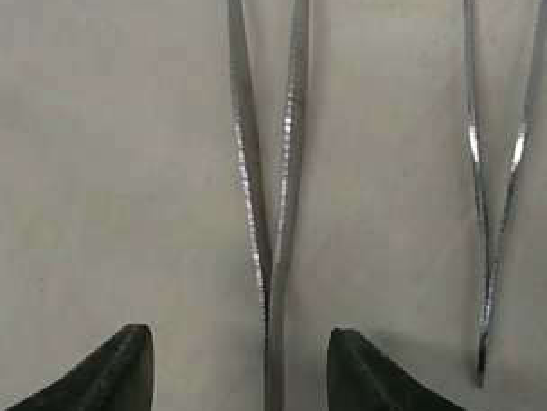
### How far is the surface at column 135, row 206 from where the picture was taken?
I'd estimate 19.3cm.

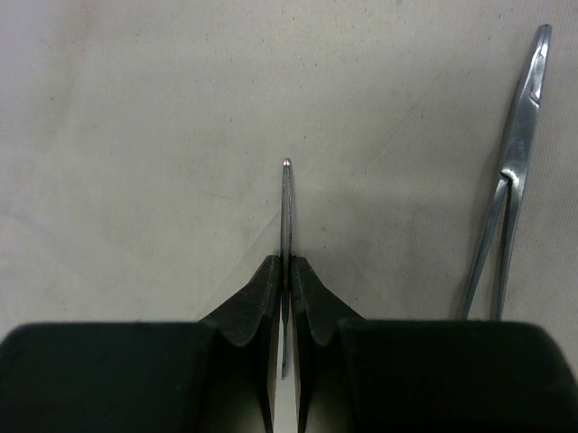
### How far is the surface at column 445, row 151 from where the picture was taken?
I'd estimate 11.9cm.

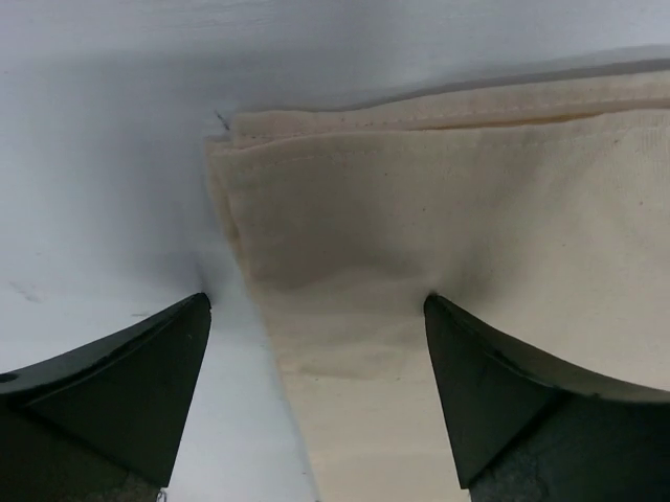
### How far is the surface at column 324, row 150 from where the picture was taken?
I'd estimate 11.1cm.

